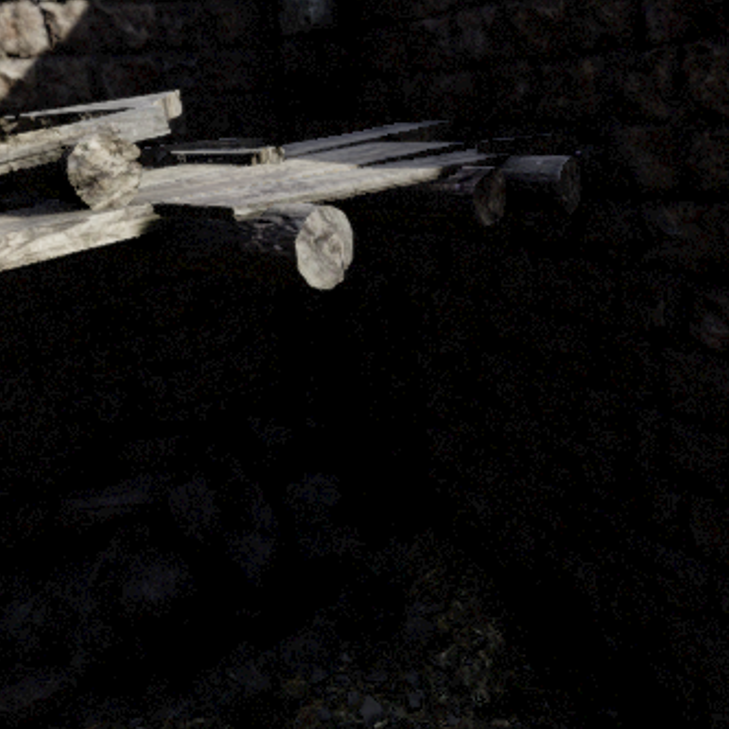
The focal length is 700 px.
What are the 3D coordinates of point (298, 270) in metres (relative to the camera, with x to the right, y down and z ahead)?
(-0.23, -0.34, 2.33)

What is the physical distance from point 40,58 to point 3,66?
1.10 feet

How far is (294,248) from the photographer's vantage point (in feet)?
7.57

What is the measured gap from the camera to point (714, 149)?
160 inches

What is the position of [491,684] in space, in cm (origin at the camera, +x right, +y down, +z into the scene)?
(96, 241, 608)

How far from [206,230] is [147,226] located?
28cm

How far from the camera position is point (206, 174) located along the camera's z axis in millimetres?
3420

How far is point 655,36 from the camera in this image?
4128 mm

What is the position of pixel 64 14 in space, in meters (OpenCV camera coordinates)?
(-2.81, -3.28, 5.92)

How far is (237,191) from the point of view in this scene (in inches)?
111

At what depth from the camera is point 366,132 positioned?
4.78m

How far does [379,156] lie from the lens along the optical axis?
149 inches

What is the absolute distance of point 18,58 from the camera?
5.82m

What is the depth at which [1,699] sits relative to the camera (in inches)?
229

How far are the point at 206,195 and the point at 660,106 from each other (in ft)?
9.98

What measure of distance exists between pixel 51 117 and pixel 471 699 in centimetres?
519
